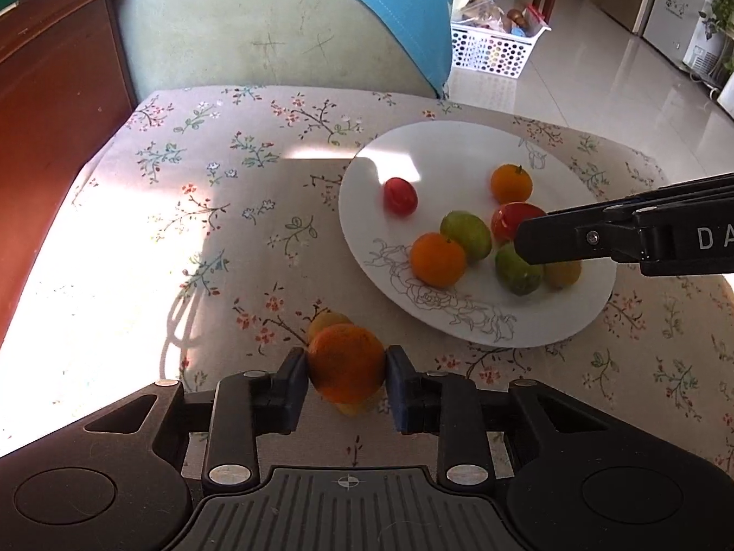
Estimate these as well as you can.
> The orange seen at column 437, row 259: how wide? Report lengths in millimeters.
31 mm
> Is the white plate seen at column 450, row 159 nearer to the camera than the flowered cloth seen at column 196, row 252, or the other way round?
the flowered cloth
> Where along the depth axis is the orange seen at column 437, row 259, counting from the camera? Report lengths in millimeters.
213 mm
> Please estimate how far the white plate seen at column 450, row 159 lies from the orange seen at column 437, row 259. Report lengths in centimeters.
11.6 cm
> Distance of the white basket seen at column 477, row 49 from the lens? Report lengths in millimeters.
1078 mm
